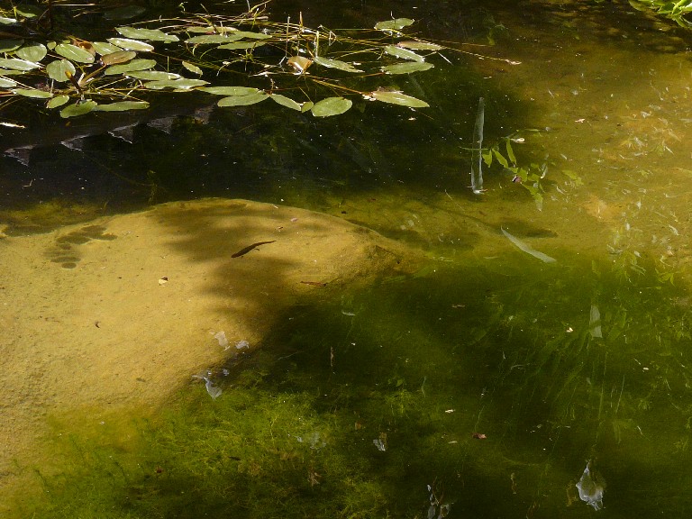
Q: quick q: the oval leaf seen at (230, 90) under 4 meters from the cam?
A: Yes
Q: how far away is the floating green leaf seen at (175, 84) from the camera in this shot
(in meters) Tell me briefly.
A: Close to 1.80 meters.
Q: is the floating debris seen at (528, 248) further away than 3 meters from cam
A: No
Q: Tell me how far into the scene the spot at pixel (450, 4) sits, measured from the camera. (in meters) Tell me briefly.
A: Maybe 2.38 meters.
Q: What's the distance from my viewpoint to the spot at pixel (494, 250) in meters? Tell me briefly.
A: Around 1.50 meters.
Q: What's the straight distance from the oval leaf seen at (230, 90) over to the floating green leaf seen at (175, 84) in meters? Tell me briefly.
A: Straight line: 0.09 meters.
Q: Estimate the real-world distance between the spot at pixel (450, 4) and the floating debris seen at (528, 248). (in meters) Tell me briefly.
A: 1.01 meters or so.
